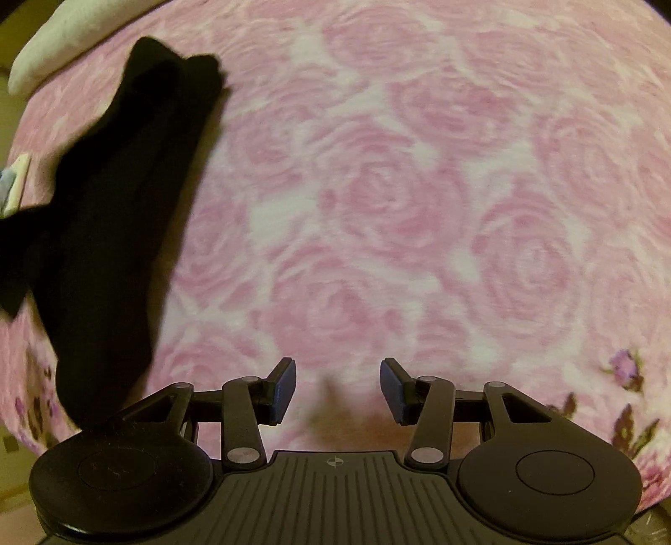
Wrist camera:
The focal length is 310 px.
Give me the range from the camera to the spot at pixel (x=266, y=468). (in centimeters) 5.1 centimeters
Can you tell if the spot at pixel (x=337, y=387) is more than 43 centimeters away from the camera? nope
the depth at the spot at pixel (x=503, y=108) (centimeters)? 19.9 centimeters
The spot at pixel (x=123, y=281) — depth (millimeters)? 228 millimeters
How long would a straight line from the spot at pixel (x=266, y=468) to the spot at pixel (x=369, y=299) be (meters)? 0.164 meters
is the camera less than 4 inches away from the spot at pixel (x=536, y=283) nope
